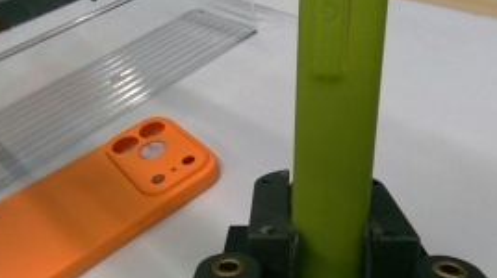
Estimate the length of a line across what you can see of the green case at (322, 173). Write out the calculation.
Physical size: about 1.4 cm
Edges: (293, 172), (371, 175)
Size in pixels = sqrt((371 - 293)^2 + (175 - 172)^2) = 78 px
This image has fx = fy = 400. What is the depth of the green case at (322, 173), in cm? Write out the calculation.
Distance from the camera = focal length * physical size / size in pixels = 400 * 1.4 / 78 = 7.2 cm
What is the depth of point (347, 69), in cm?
6.8
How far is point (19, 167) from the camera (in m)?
0.27
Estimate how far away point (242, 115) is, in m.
0.28
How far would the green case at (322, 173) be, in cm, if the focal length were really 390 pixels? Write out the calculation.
Distance from the camera = focal length * physical size / size in pixels = 390 * 1.4 / 78 = 7.0 cm
